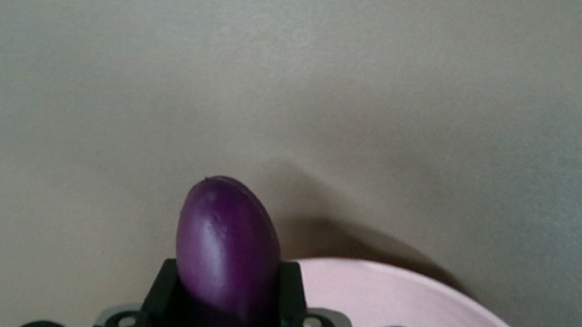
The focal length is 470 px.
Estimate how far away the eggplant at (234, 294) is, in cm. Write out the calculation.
Real size ≈ 2.7 cm
Edges: (187, 293), (277, 296)
Size in the image = √((277 - 187)² + (296 - 293)²) = 90 px
Depth = focal length · real size / size in the image = 470 · 2.7 / 90 = 14.1 cm
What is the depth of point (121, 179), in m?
0.235
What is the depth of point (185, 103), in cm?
22.5
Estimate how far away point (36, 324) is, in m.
0.112
